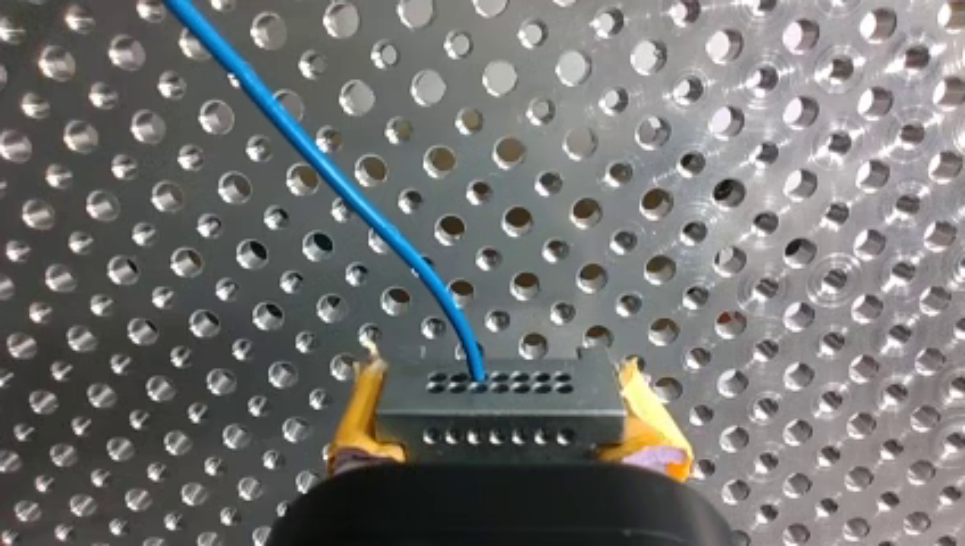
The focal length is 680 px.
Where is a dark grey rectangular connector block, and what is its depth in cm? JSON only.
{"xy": [538, 415], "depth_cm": 11.1}
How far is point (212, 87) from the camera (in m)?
0.190
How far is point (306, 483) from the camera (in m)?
0.234
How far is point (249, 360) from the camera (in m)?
0.217
